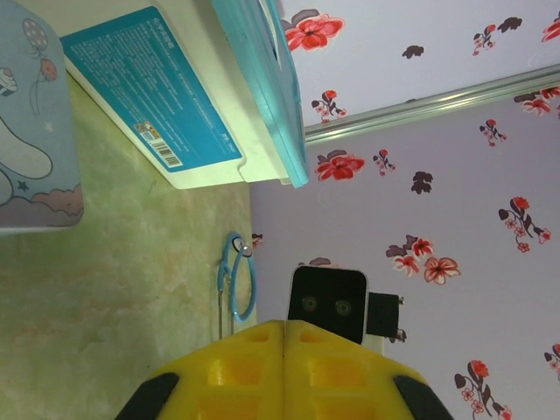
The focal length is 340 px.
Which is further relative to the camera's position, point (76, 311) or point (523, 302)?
point (523, 302)

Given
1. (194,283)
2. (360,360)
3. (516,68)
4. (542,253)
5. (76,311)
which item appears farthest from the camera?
(516,68)

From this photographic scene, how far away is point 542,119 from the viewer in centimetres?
74.5

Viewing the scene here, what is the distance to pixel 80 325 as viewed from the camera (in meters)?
0.28

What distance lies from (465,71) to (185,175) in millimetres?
657

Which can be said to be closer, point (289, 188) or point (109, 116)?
point (109, 116)

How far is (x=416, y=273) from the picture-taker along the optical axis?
70.7cm

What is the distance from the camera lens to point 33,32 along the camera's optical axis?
0.20 metres

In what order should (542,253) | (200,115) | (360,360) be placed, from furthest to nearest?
(542,253) > (200,115) > (360,360)

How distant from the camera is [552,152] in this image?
2.351 ft

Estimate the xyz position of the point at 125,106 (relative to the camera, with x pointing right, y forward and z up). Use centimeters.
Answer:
(-15.6, 34.4, 10.4)

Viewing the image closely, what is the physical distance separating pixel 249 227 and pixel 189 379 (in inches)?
27.70

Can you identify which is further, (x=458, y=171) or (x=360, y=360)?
(x=458, y=171)

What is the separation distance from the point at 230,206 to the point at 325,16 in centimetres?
38.4

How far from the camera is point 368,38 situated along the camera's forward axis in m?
0.65

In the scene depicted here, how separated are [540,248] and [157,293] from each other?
27.63 inches

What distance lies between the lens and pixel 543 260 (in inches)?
25.73

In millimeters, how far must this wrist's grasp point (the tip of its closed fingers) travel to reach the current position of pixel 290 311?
96

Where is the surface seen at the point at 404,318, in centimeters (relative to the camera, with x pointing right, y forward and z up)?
(24.9, 68.3, -21.8)

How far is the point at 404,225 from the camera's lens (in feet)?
2.46

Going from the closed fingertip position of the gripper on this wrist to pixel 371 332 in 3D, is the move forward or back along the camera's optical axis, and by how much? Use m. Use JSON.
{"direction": "forward", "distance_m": 0.083}

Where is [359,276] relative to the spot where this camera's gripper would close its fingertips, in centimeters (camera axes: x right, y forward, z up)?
(4.2, 9.3, -0.7)

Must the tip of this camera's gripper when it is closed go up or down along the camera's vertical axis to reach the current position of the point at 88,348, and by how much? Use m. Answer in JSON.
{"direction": "down", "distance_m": 0.086}

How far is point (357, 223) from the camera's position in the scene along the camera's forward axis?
30.63 inches

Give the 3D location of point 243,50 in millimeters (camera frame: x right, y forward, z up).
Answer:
(-29, 274, 128)

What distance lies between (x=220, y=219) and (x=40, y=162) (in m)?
0.42

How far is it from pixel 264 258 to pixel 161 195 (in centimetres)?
40.5
